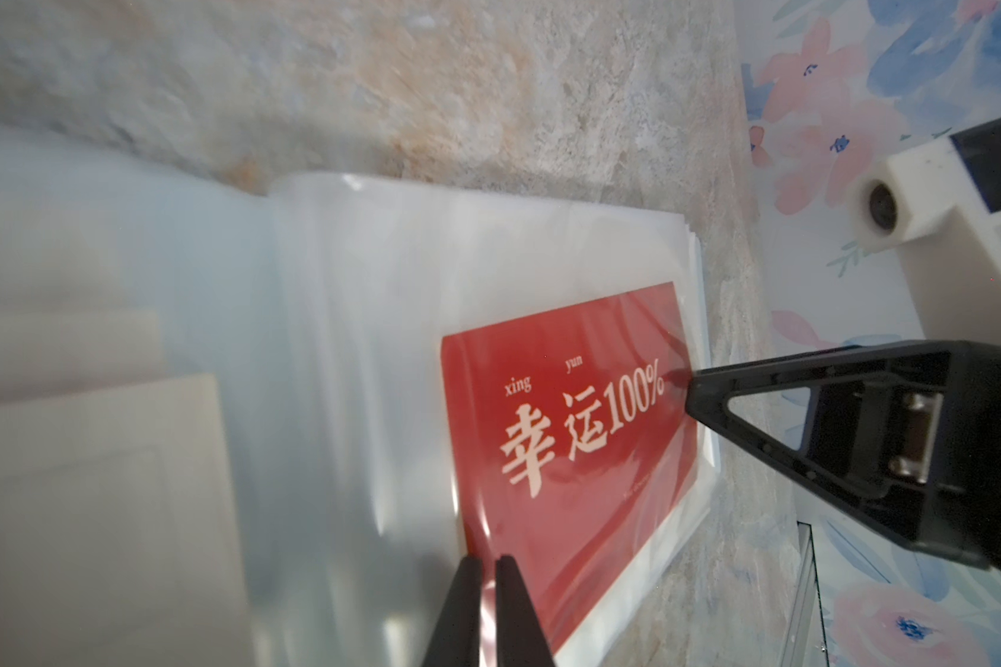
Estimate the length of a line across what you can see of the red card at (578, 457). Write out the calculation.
Actual size ≈ 9.3 cm
Edge pixels: (552, 310), (603, 592)
Size in the image = √((603 − 552)² + (592 − 310)²) = 287 px
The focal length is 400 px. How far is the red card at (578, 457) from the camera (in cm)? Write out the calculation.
Depth = focal length × actual size / size in the image = 400 × 9.3 / 287 = 13.0 cm
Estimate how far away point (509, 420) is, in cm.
10.8
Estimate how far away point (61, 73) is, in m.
0.06
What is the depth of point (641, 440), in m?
0.16
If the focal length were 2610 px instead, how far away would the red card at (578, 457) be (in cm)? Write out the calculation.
Depth = focal length × actual size / size in the image = 2610 × 9.3 / 287 = 84.6 cm
